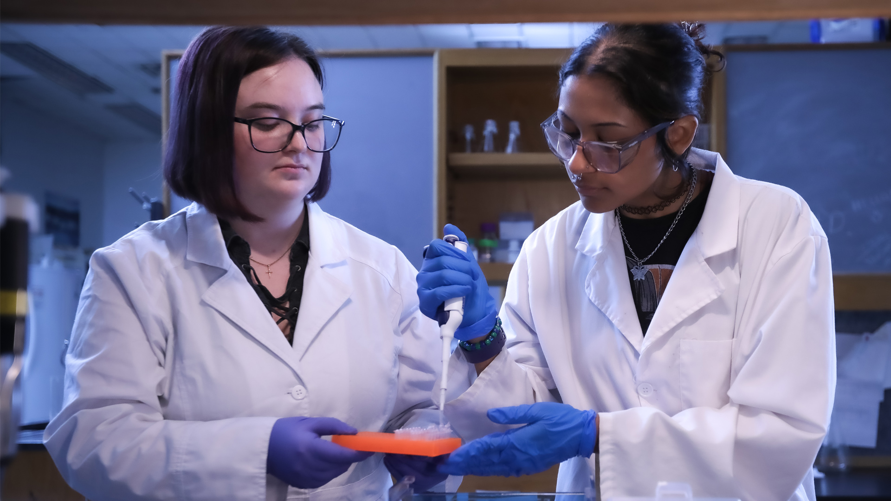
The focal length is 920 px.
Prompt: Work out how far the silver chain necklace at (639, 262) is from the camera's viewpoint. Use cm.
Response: Looks like 117.9 cm.

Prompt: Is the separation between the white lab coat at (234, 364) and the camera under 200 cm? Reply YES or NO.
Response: YES

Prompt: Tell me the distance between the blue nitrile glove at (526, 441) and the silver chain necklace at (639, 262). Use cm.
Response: About 29.7 cm.

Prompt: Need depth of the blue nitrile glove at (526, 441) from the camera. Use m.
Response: 1.023 m or so.

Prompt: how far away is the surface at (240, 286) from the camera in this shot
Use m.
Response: That's 1.103 m.

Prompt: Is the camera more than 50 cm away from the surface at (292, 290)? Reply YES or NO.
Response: YES

